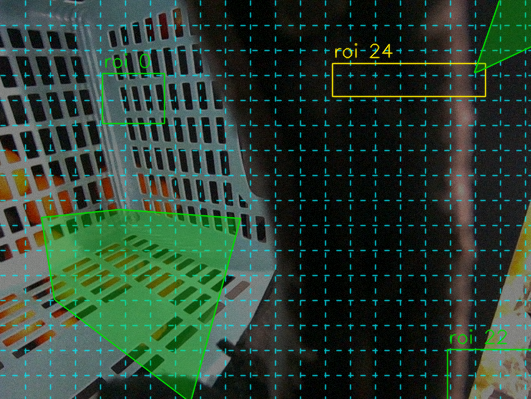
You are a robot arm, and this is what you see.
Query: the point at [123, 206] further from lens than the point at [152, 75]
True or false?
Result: true
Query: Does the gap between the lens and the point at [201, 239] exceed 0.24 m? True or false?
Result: true
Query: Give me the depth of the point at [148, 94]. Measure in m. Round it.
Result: 0.29 m
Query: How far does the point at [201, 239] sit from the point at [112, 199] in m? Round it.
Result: 0.10 m
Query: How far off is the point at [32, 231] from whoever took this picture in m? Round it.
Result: 0.29 m
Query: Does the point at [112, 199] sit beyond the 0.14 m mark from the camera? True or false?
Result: true
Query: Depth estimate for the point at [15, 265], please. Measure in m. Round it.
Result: 0.29 m
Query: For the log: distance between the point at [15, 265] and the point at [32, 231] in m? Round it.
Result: 0.03 m
